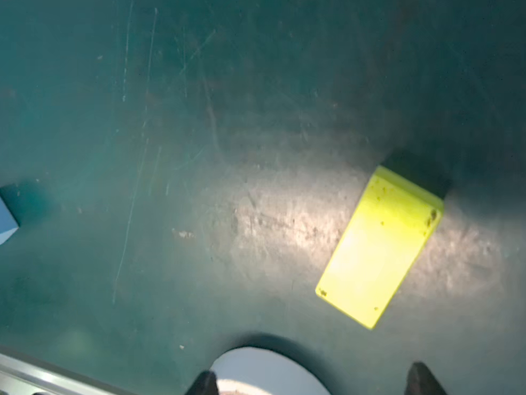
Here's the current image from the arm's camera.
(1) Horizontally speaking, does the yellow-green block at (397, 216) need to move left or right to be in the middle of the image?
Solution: Left.
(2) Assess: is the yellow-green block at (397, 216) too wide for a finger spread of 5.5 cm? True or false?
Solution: False.
